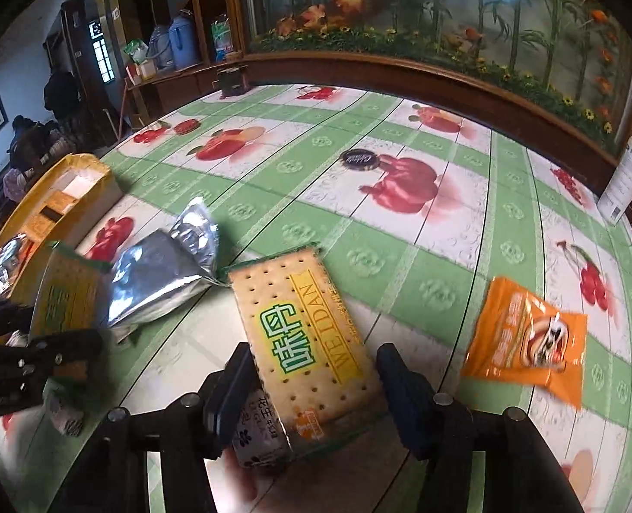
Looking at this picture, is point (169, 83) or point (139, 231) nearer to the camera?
point (139, 231)

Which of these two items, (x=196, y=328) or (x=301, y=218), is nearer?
(x=196, y=328)

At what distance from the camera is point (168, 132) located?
34.3 cm

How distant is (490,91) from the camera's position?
2.156 feet

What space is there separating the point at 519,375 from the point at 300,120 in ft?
1.099

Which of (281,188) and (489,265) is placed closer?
(489,265)

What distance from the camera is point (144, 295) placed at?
0.121m

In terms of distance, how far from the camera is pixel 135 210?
0.704 ft

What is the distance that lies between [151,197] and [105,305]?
5.48 inches

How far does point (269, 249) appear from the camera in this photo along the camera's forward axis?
0.169 m

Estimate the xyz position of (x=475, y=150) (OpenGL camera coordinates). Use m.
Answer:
(0.189, 0.130, -0.257)

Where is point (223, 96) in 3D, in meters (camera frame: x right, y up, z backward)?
(-0.180, 0.319, -0.434)

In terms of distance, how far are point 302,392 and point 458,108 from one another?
1.078 m

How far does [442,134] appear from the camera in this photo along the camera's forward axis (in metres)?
0.279

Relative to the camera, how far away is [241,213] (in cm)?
19.4

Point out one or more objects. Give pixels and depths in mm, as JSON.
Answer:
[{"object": "small printed packet", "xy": [260, 431], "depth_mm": 89}, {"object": "orange pouch", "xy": [527, 336], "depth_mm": 104}]

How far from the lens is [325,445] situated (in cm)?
8.5

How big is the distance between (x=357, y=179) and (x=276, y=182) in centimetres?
6.7
